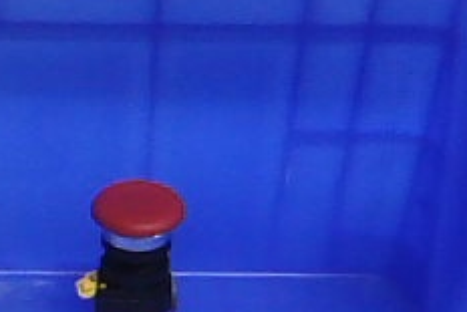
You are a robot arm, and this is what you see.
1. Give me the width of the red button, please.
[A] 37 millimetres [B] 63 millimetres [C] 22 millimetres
[A]
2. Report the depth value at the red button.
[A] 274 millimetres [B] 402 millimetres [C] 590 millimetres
[B]
